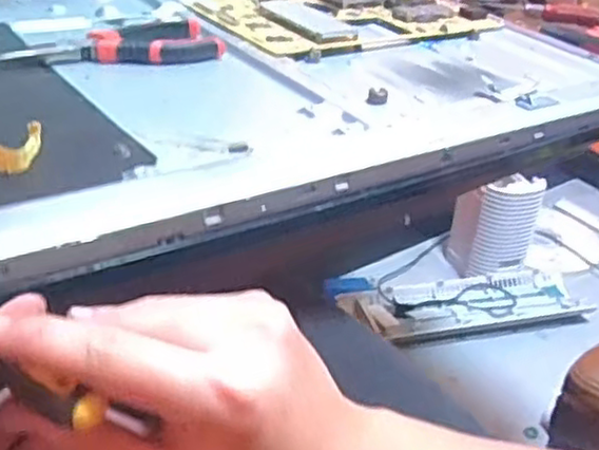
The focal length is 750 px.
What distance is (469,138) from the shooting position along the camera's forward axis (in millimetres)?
483

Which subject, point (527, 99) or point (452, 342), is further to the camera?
point (452, 342)

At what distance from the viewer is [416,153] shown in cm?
45.8

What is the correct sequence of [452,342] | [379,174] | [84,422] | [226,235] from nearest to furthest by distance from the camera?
[84,422] < [226,235] < [379,174] < [452,342]

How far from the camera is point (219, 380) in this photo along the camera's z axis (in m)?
0.246

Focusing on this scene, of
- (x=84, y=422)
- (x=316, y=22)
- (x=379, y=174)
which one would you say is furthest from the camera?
(x=316, y=22)

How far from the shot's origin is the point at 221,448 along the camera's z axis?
0.250m

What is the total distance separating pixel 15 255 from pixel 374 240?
142.8cm

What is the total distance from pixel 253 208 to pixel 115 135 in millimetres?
108

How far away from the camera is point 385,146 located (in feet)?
1.510

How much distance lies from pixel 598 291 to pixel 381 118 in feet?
4.238

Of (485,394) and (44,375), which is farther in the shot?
(485,394)

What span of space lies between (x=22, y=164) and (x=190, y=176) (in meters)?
0.088

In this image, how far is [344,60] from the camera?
1.972ft

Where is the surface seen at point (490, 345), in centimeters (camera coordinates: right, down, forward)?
(37.2, 23.5, 143.9)

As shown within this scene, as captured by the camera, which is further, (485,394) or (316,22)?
(485,394)

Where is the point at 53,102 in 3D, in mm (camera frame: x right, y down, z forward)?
(-158, -78, 485)

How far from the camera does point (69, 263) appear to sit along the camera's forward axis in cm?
34.5

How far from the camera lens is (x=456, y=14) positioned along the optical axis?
724 millimetres

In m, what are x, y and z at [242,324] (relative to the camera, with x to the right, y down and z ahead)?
(-0.020, 0.035, 0.266)

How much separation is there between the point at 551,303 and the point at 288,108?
1127 mm

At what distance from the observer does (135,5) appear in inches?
26.59

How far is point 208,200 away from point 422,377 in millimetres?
1101
